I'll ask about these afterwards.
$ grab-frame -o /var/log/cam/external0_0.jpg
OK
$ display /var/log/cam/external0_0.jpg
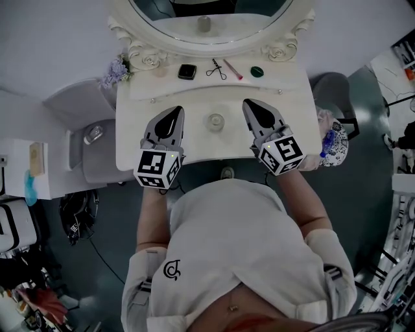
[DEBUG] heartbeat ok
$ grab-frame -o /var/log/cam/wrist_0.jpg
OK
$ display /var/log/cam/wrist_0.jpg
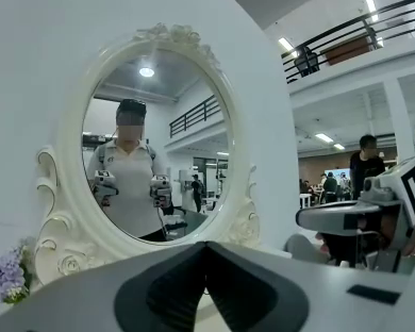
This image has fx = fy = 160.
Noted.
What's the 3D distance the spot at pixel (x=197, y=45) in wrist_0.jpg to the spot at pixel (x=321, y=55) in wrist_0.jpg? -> 3448 mm.
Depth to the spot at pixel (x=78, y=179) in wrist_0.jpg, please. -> 258 mm.
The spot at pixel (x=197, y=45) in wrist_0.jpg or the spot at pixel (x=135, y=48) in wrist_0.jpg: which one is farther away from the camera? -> The spot at pixel (x=197, y=45) in wrist_0.jpg.
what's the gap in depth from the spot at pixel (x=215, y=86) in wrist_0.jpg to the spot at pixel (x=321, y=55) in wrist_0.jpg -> 1837 mm.
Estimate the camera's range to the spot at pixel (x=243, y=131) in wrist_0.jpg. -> 561 mm.
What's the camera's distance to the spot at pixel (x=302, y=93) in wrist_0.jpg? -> 2553 mm.
